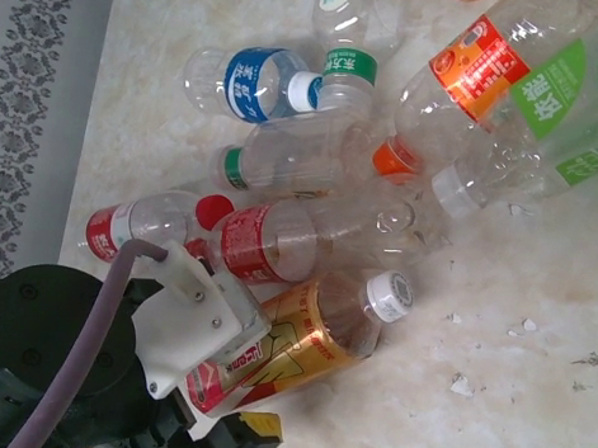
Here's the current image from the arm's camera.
1. What gripper opening do I need for the white cap seen at (389, 292) (inches)?
The width of the white cap seen at (389, 292) is 1.1 in.
